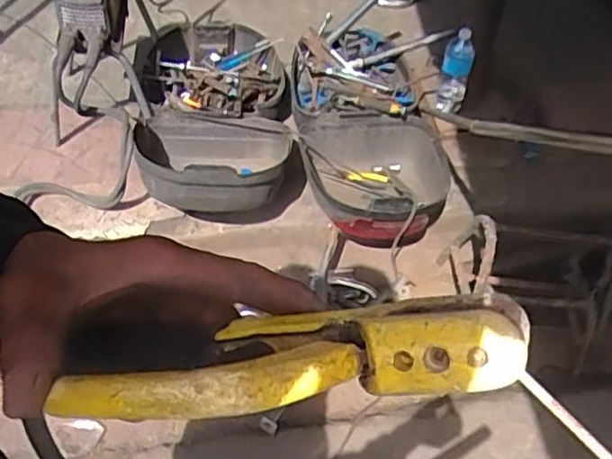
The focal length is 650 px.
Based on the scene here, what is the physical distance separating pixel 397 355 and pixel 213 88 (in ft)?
4.915

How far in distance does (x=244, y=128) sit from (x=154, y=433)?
76.2cm

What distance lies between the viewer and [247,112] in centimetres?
166.8

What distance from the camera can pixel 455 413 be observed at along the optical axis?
1.462 meters

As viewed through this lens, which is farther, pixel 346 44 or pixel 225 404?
pixel 346 44

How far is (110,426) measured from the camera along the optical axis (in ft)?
4.733

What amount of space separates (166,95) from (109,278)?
143.7 centimetres

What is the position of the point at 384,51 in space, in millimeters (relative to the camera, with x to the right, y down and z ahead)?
(223, -503, 1829)

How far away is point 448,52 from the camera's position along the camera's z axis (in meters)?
1.716

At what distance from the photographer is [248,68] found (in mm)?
1728

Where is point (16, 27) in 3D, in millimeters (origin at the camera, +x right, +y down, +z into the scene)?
(-829, -579, 1850)

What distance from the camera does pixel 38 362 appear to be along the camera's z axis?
0.776 feet

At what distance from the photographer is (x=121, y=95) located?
1724 millimetres

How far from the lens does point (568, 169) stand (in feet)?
5.975

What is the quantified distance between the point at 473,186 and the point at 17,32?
4.467 ft

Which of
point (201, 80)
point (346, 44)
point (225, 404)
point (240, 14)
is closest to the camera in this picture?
point (225, 404)

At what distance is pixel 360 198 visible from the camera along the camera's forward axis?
1705 millimetres

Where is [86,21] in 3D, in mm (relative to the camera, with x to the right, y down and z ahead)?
(-464, -441, 1366)

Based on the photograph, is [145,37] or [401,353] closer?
[401,353]

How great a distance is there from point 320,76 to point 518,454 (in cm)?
107.2

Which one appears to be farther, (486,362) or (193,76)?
(193,76)

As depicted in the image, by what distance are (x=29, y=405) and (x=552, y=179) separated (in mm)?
1775

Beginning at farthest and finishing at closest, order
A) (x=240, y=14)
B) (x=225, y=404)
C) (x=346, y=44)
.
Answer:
(x=240, y=14), (x=346, y=44), (x=225, y=404)
